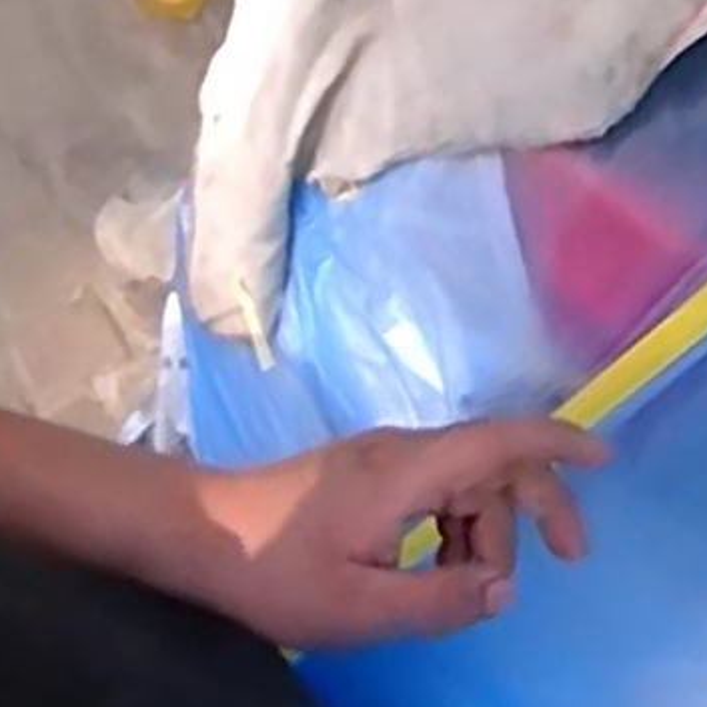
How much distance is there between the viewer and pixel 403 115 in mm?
616

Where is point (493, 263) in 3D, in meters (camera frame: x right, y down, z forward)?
(0.063, -0.041, 0.603)

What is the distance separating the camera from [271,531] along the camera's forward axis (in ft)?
1.67

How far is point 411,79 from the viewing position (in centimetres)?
61.0

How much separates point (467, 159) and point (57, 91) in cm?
138.2

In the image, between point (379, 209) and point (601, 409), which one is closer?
point (601, 409)

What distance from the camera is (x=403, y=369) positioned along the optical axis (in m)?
0.69

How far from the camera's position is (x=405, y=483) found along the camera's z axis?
0.50 m

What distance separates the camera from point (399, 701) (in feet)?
2.68

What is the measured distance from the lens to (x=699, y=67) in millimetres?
477

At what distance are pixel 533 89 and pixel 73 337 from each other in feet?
4.16

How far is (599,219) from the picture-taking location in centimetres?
54.0

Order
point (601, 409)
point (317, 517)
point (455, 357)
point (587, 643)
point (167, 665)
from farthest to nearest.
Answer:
point (587, 643)
point (455, 357)
point (601, 409)
point (317, 517)
point (167, 665)

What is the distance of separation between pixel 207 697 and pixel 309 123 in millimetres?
348

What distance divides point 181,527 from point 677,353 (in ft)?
0.69

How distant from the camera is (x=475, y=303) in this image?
0.63m

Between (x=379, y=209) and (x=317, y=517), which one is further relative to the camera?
(x=379, y=209)

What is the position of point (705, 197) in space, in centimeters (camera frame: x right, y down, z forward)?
(13.2, -5.9, 50.4)

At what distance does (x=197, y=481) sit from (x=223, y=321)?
32.4 cm

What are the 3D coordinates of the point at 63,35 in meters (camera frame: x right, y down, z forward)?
(-0.412, -0.452, 1.869)

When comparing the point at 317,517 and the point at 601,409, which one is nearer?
the point at 317,517

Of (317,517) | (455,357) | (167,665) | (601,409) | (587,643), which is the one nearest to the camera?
(167,665)

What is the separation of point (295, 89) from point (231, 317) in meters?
0.20
